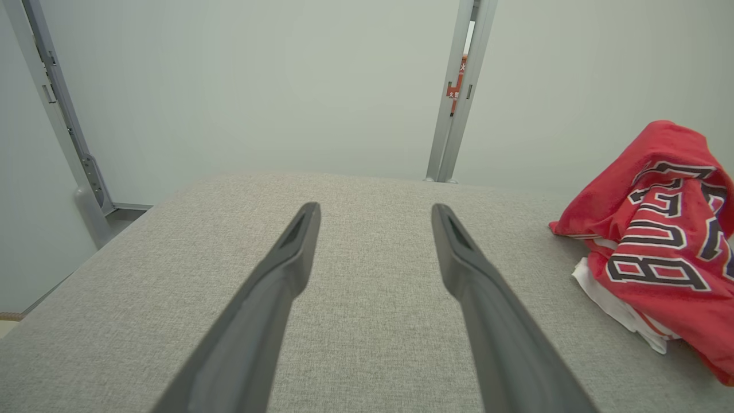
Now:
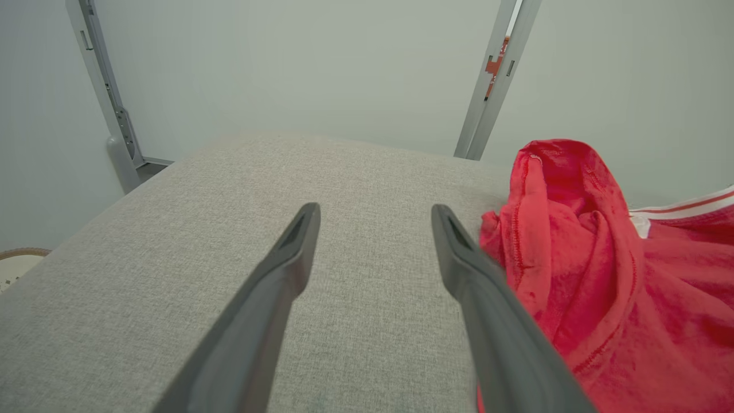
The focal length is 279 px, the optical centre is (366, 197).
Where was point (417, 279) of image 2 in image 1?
[393, 313]
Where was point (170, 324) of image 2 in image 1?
[147, 391]
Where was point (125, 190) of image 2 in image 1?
[96, 240]
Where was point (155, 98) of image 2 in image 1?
[123, 143]
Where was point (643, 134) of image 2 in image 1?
[597, 141]
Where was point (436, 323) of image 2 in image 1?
[415, 357]
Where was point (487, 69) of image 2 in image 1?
[448, 93]
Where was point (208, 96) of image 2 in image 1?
[178, 137]
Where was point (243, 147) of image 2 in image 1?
[216, 191]
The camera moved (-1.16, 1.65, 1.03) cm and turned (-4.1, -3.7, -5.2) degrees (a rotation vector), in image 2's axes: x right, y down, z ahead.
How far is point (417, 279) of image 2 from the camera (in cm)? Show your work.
Same point in image 1: (393, 313)
Lens distortion: small
With the camera's turn undone = (393, 313) rotated by (4.1, 3.7, 5.2) degrees = (401, 294)
Disparity in x = 401 − 417 = -16 px
Pixels from centre = 401 − 366 = 35 px
Depth = (focal length × move right − pixels from centre × move ahead) / disparity = (279 × (-1.16) − 35 × 1.03) / (-16) = (-323.64 − 36.05) / (-16) = -359.69 / (-16) = 22.5 cm
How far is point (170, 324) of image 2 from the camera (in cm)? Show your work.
Same point in image 1: (147, 391)
Lens distortion: too large to triangulate
Estimated depth ≈ 18.3 cm
